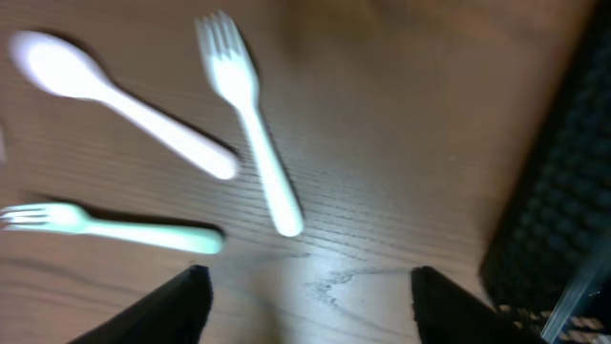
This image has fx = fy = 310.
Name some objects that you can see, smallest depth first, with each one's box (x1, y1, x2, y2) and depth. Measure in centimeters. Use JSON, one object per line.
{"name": "black mesh basket", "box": [481, 0, 611, 343], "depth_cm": 18.5}
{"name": "white plastic fork", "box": [196, 12, 304, 237], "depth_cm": 20.3}
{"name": "white plastic spoon", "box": [10, 32, 239, 180], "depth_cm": 20.3}
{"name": "mint green plastic fork", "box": [0, 203, 223, 254], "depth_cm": 23.9}

